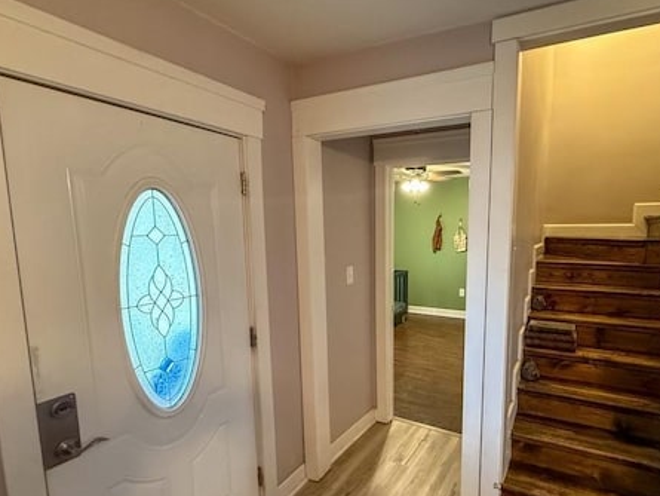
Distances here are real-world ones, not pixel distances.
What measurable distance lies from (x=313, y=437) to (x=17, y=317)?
5.39ft

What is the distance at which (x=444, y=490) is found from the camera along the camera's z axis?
207 cm

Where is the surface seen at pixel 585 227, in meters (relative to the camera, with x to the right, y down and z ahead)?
(2.31, -0.18, 3.14)

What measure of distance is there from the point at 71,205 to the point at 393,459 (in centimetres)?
230

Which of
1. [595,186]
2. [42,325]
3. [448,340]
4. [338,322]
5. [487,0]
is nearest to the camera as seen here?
[42,325]

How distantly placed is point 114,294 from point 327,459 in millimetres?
1700

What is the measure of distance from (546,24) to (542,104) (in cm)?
136

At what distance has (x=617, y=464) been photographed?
1.55 metres

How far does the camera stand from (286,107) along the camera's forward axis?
2.11 meters

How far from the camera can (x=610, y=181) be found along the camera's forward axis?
3103 millimetres

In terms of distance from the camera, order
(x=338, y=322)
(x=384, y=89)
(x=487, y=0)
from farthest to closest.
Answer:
(x=338, y=322)
(x=384, y=89)
(x=487, y=0)

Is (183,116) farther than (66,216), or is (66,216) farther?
(183,116)

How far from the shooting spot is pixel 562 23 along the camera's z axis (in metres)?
1.42

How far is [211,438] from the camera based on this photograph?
5.68ft

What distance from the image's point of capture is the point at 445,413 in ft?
9.78

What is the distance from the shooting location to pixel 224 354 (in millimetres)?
1775

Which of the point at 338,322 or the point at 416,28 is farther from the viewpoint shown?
the point at 338,322

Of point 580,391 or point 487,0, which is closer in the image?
point 487,0

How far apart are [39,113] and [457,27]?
5.16ft

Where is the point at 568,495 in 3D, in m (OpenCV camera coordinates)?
(1.12, 1.15, 1.54)

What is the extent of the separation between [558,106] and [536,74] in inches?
56.2

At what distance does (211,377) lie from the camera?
1.72m

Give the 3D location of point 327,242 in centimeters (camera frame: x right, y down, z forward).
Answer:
(0, -2, 237)
